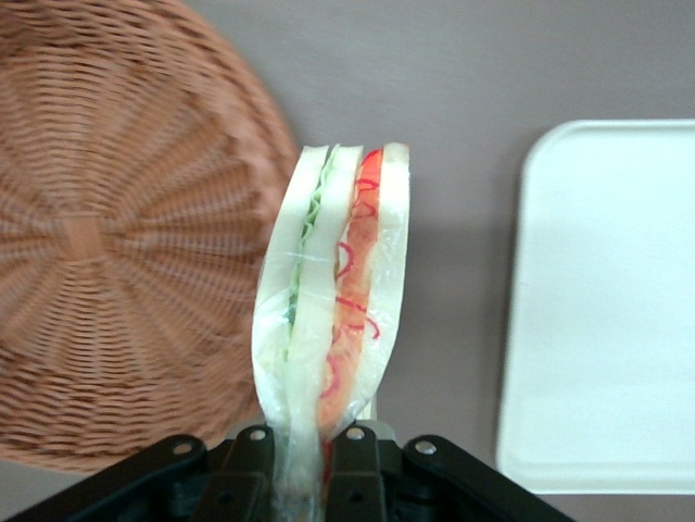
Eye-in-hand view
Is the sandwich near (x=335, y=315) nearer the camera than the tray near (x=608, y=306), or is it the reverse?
The sandwich is closer to the camera.

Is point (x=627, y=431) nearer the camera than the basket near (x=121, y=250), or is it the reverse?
The basket near (x=121, y=250) is closer to the camera.

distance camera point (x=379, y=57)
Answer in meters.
It's about 0.251 m away.

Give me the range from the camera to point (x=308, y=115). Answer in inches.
I'd estimate 10.2 in.

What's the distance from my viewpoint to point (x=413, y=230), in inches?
Point (x=413, y=230) sits about 10.9 in away.

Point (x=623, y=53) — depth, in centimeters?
It's 25.0 cm away.

